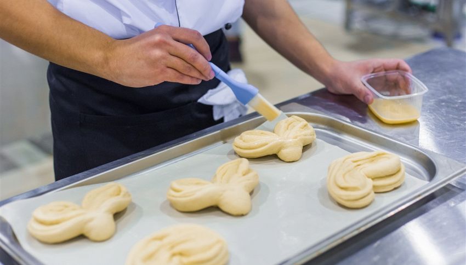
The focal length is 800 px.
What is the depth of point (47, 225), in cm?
99.1
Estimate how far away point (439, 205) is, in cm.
105.0
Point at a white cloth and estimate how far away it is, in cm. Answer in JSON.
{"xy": [226, 99], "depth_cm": 132.3}
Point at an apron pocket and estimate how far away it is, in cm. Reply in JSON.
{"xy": [138, 131], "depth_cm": 128.3}
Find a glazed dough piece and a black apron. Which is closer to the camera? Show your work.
Glazed dough piece: pixel (80, 217), depth ≈ 99.6 cm
Black apron: pixel (123, 115), depth ≈ 127.6 cm
Comparison: 99.6 < 127.6
Closer to the camera: glazed dough piece
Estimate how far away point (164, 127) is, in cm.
129.6
